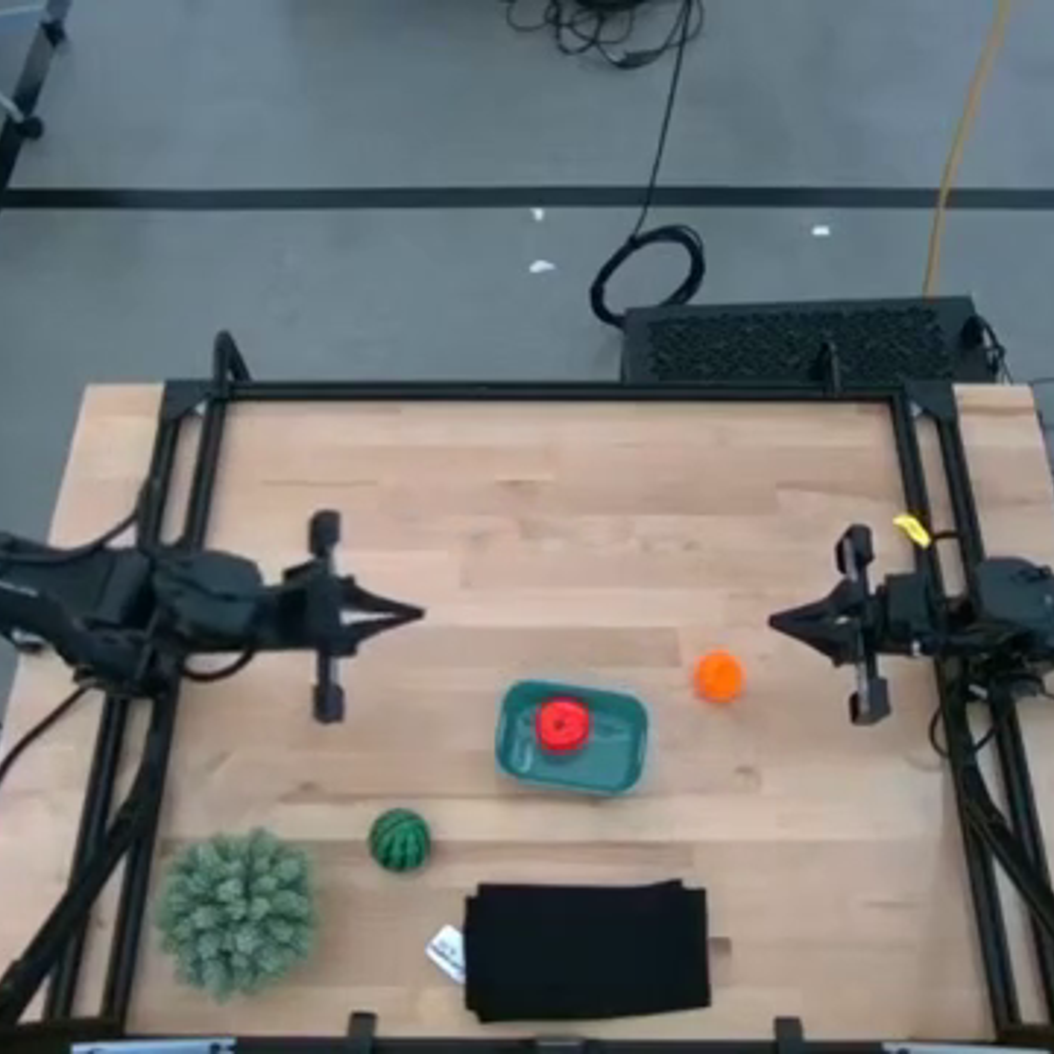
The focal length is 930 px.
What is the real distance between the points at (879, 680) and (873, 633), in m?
0.063
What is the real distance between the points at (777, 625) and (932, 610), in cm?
13.9
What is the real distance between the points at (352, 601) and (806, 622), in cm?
41.1
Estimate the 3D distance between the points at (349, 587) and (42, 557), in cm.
24.3
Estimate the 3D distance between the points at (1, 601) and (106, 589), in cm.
17.6
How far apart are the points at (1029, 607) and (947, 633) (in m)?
0.086
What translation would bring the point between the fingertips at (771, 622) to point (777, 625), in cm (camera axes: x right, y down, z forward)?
0.4, 0.2, -0.7
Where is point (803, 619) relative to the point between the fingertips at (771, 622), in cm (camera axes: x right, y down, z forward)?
3.0, -0.3, 0.1
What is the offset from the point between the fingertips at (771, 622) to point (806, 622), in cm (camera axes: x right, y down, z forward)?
3.0, -0.1, -1.1
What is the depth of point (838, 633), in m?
0.846
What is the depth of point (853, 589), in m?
0.861
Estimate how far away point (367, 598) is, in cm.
81.9
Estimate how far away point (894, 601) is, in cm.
79.8
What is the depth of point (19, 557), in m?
0.736
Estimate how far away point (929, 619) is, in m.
0.843
